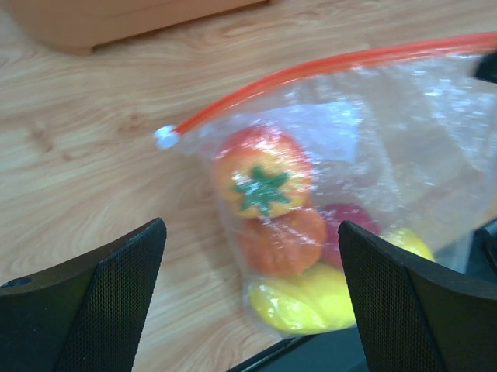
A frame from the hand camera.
The yellow lemon located at x=309, y=302 on the left side of the tool? True or false?
Answer:
False.
